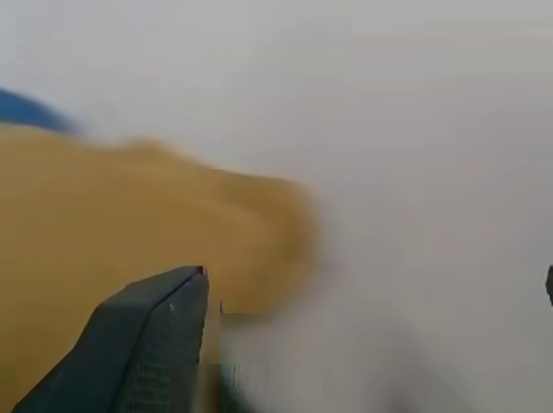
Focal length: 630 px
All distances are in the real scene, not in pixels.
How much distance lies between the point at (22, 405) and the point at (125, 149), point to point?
about 135 millimetres
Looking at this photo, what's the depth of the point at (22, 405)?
about 66 millimetres
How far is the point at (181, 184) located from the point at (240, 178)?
about 19 millimetres
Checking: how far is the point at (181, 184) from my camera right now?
about 180 millimetres
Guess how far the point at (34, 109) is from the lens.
about 242 millimetres
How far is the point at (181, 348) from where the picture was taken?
about 88 millimetres
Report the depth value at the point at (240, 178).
about 189 millimetres
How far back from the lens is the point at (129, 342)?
about 73 millimetres
